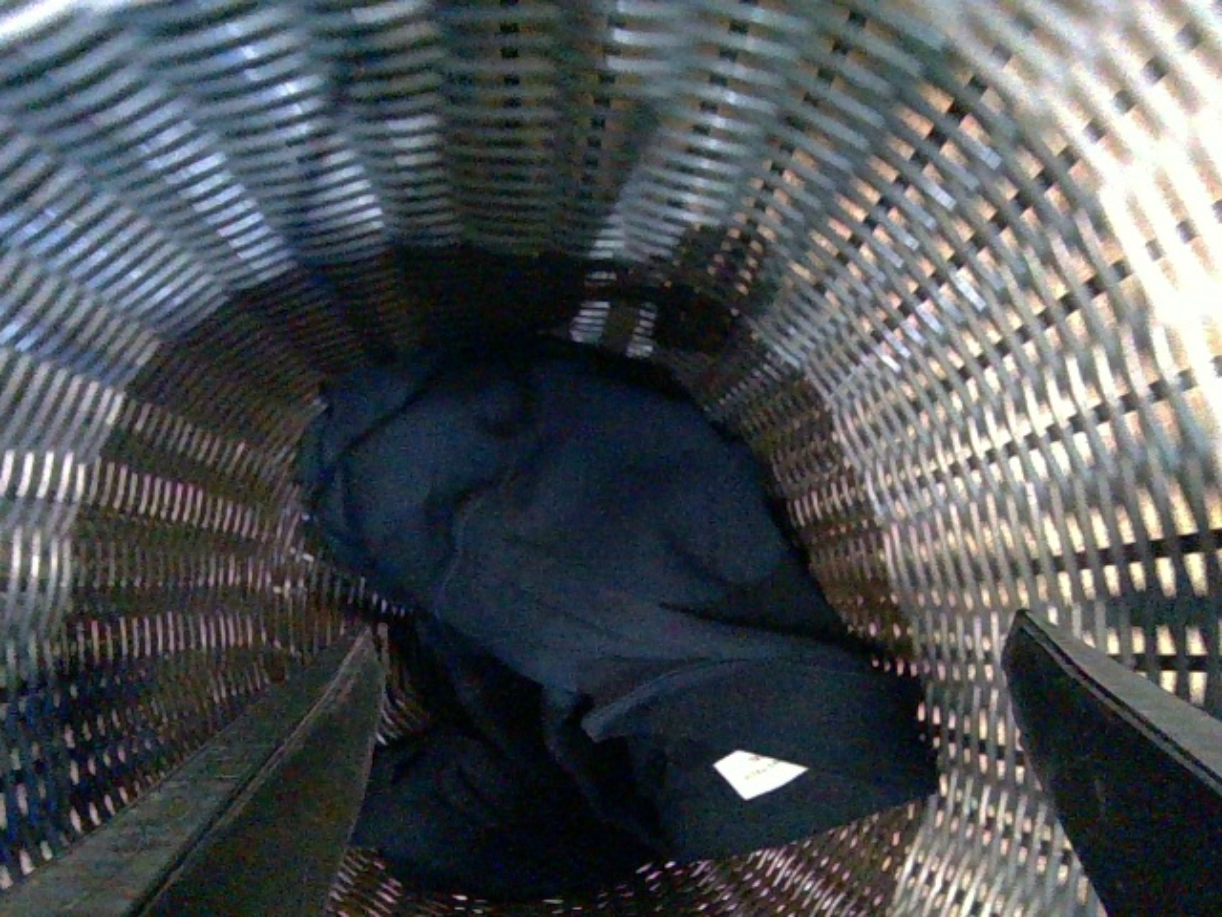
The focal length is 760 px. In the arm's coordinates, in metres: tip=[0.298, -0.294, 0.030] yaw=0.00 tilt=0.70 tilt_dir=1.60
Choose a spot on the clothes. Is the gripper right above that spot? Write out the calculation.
Clothes: at (575, 554)
Going straight down, the gripper lands at: (638, 616)
Error right in the image ≈ -0.027 m
Error up in the image ≈ 0.025 m
Image right, in the arm's axes = (cos(yaw), sin(yaw)) = (cos(0.00), sin(0.00)) = (1.000, 0.000)
Image up, in the arm's axes = (-sin(yaw), cos(yaw)) = (0.000, 1.000)
Move = error right × image right + error up × image up = -0.027 × (1.000, 0.000) + 0.025 × (0.000, 1.000) = (-0.027, 0.025) m
Target = tip + move = (0.298, -0.294) + (-0.027, 0.025) = (0.271, -0.269) m
Length of the move = √((-0.027)² + 0.025²) = 0.037 m
Lined up (within 0.02 m)? 0.037 ≥ 0.02, so no
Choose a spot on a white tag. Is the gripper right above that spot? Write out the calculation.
White tag: at (758, 774)
Going straight down, the gripper lands at: (638, 616)
Error right in the image ≈ 0.057 m
Error up in the image ≈ -0.071 m
Image right, in the arm's axes = (cos(yaw), sin(yaw)) = (cos(0.00), sin(0.00)) = (1.000, 0.000)
Image up, in the arm's axes = (-sin(yaw), cos(yaw)) = (0.000, 1.000)
Move = error right × image right + error up × image up = 0.057 × (1.000, 0.000) + (-0.071) × (0.000, 1.000) = (0.057, -0.071) m
Target = tip + move = (0.298, -0.294) + (0.057, -0.071) = (0.355, -0.365) m
Length of the move = √(0.057² + (-0.071)²) = 0.091 m
Lined up (within 0.02 m)? 0.091 ≥ 0.02, so no
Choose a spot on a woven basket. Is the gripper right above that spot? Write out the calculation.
Woven basket: at (955, 287)
Going straight down, the gripper lands at: (638, 616)
Error right in the image ≈ 0.094 m
Error up in the image ≈ 0.102 m
Image right, in the arm's axes = (cos(yaw), sin(yaw)) = (cos(0.00), sin(0.00)) = (1.000, 0.000)
Image up, in the arm's axes = (-sin(yaw), cos(yaw)) = (0.000, 1.000)
Move = error right × image right + error up × image up = 0.094 × (1.000, 0.000) + 0.102 × (0.000, 1.000) = (0.094, 0.102) m
Target = tip + move = (0.298, -0.294) + (0.094, 0.102) = (0.392, -0.192) m
Length of the move = √(0.094² + 0.102²) = 0.139 m
Lined up (within 0.02 m)? 0.139 ≥ 0.02, so no
